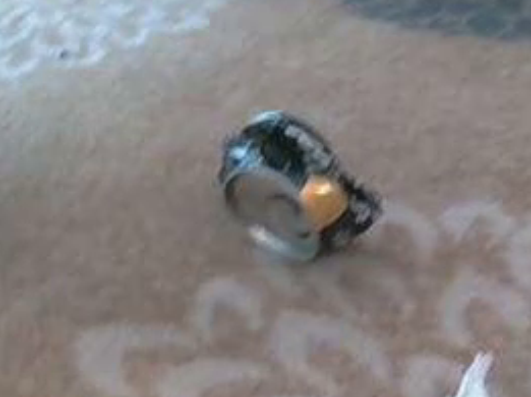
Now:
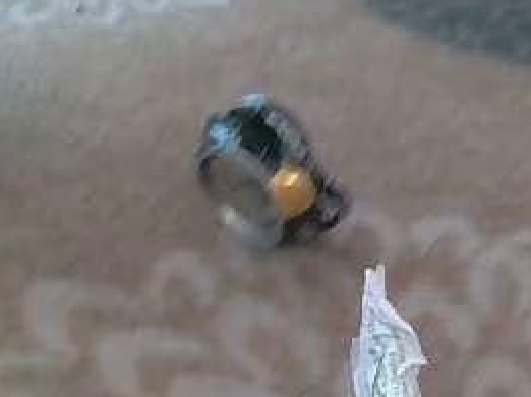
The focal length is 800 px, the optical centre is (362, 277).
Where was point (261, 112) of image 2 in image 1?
[279, 126]
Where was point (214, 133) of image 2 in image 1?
[235, 154]
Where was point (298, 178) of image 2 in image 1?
[329, 186]
